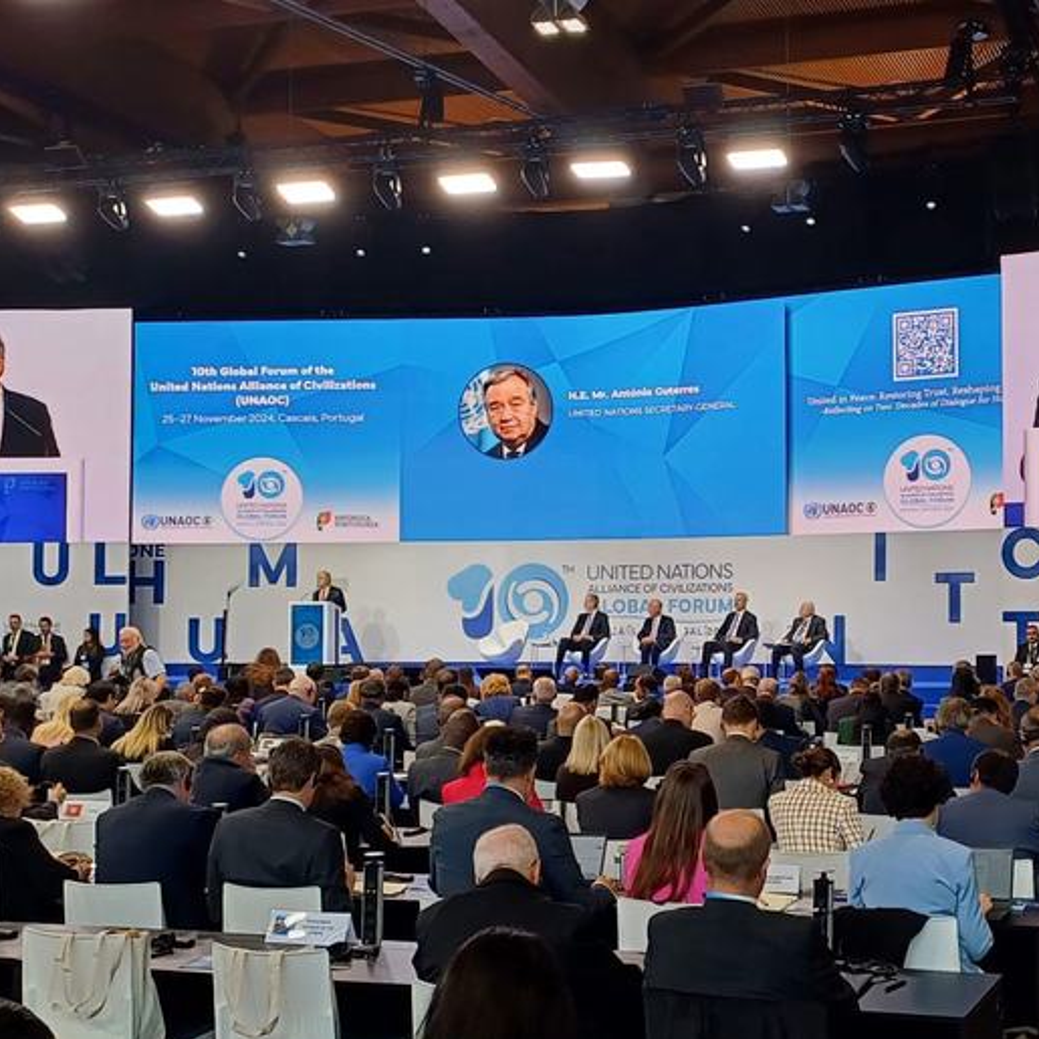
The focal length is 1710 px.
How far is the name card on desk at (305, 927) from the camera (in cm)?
512.1
